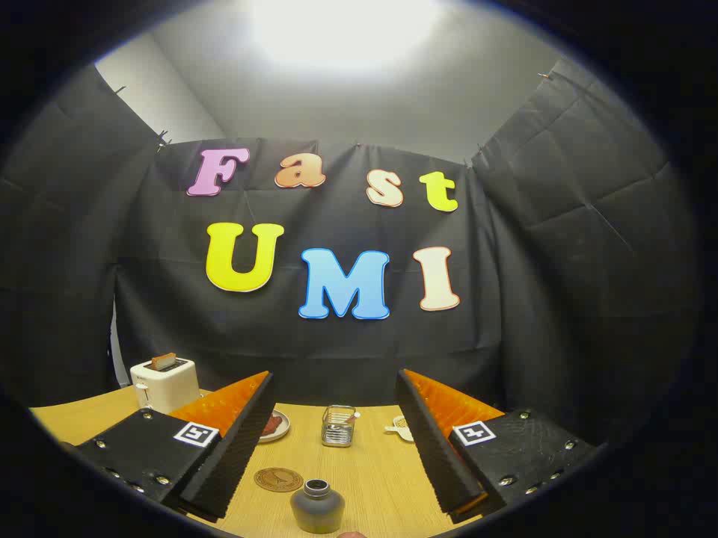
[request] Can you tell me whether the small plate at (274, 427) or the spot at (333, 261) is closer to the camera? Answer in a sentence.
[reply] Looking at the small plate at (274, 427) and the spot at (333, 261), what sits nearer the lens is the small plate at (274, 427).
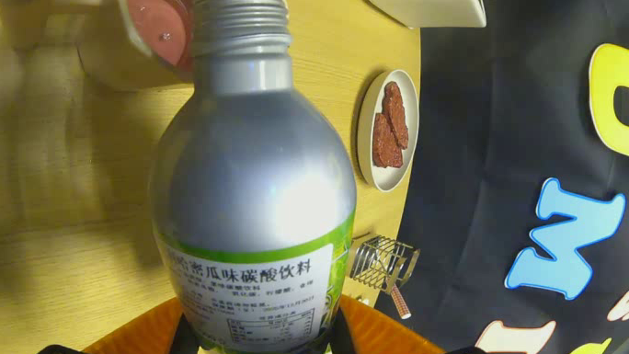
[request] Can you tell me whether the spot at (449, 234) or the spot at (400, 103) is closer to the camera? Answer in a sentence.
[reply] Looking at the spot at (449, 234) and the spot at (400, 103), what sits nearer the lens is the spot at (400, 103).
